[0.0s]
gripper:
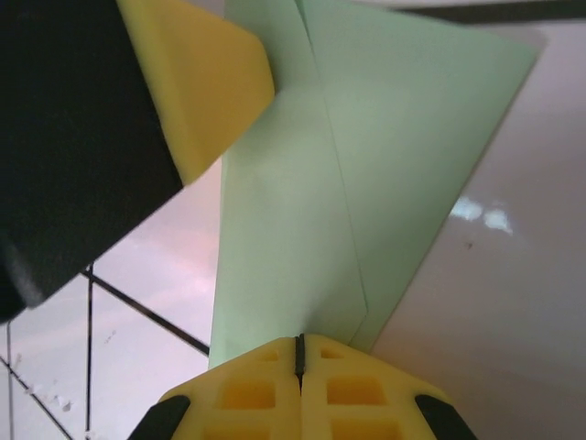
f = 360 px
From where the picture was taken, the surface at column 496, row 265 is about 3 in away.
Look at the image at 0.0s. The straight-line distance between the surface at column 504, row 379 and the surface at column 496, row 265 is 1 in.
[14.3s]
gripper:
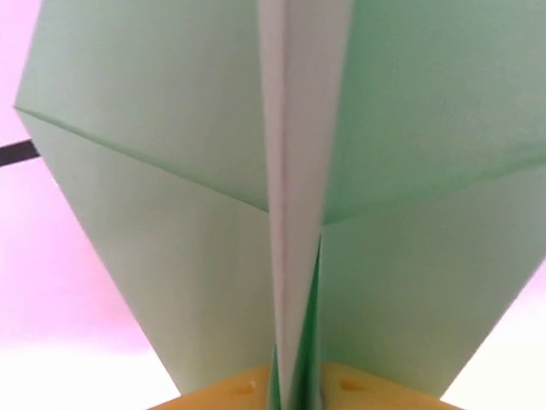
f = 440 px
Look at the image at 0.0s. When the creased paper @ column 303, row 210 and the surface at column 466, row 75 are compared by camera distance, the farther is the creased paper @ column 303, row 210.
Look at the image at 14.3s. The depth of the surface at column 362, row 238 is 3 in.
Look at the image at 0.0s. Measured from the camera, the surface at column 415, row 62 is 3 in away.
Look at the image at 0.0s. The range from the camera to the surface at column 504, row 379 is 3 in.
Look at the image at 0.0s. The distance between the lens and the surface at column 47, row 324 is 8 in.
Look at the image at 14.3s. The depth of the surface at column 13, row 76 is 4 in.
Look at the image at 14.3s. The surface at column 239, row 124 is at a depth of 4 in.
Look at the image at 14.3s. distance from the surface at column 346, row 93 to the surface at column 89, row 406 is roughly 4 in
